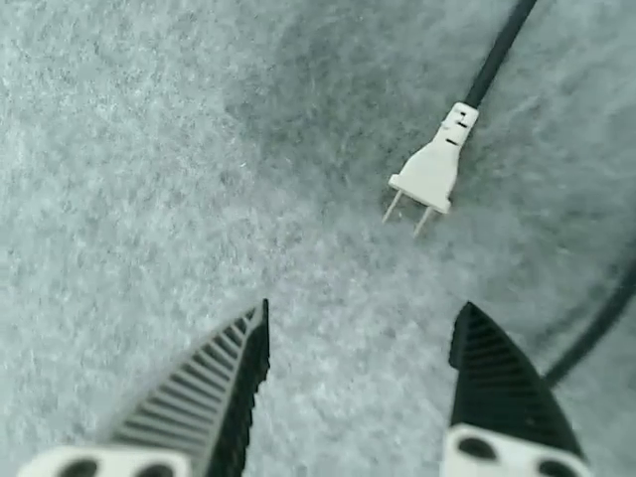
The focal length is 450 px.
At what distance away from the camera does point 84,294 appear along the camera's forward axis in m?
0.234

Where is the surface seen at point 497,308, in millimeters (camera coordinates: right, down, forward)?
(71, 27, 175)

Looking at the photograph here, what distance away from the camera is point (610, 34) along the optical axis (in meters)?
0.152

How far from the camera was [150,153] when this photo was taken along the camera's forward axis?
0.210 m

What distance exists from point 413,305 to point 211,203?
0.100 metres

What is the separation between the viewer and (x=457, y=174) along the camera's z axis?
0.172 metres

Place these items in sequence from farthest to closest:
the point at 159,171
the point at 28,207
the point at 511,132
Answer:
the point at 28,207 → the point at 159,171 → the point at 511,132

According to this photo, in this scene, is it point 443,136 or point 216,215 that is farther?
point 216,215

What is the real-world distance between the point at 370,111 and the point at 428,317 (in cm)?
8.6

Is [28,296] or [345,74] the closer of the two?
[345,74]

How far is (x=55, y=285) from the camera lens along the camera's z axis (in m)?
0.239

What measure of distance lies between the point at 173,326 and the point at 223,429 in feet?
0.491

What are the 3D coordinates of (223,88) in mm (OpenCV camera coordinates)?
(-40, -65, 195)

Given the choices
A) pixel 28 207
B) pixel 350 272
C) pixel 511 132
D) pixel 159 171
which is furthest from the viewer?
pixel 28 207

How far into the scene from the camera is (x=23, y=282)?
24.5cm

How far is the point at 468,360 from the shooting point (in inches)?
3.85

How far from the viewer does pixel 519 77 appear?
0.161 meters

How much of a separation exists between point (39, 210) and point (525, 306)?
236 mm

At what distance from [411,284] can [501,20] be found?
0.337ft

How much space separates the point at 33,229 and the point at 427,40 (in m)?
0.214

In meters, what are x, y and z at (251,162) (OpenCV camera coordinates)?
(-0.028, -0.034, 0.196)

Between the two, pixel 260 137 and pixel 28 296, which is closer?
pixel 260 137

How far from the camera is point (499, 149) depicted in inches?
6.56
